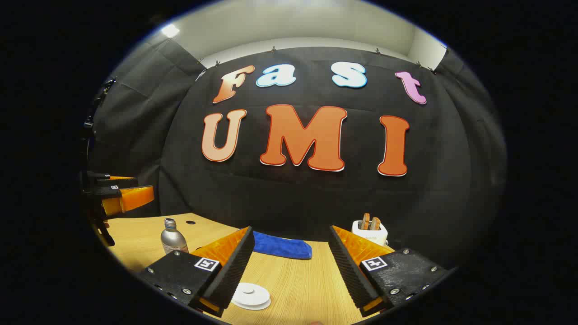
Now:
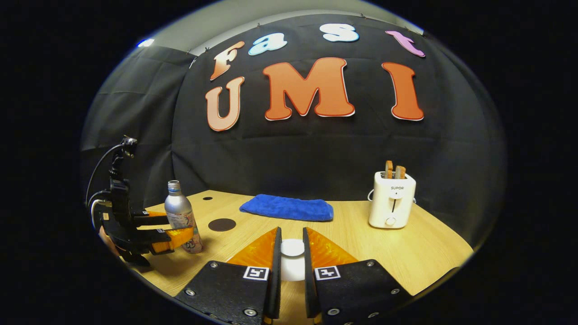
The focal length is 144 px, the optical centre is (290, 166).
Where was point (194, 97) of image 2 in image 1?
[193, 116]
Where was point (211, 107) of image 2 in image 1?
[208, 133]
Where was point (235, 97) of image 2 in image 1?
[233, 130]
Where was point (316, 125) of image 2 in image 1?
[306, 175]
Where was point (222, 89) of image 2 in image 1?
[223, 117]
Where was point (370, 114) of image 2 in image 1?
[357, 169]
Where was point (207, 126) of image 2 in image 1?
[201, 152]
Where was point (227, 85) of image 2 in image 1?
[228, 115]
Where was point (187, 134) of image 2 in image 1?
[179, 154]
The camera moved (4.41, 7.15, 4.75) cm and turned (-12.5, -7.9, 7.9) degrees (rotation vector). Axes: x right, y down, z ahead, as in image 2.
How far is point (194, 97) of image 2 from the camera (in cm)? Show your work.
In image 1: (193, 116)
Lens distortion: too large to triangulate
Estimated depth ≈ 73.5 cm
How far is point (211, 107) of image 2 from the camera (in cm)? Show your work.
In image 1: (208, 133)
Lens distortion: too large to triangulate
Estimated depth ≈ 68.4 cm
